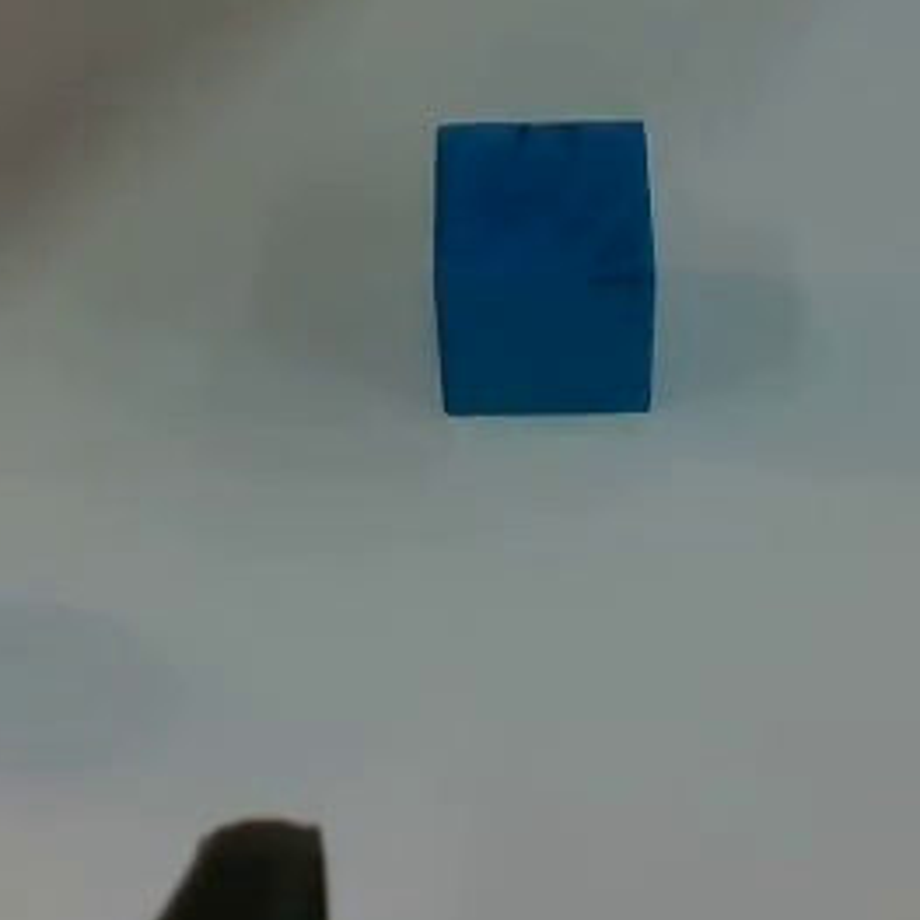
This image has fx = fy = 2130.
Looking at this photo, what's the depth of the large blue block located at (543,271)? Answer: 46.8 cm
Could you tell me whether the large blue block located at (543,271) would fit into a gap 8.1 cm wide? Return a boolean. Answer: true
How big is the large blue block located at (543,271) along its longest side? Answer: 6.8 cm
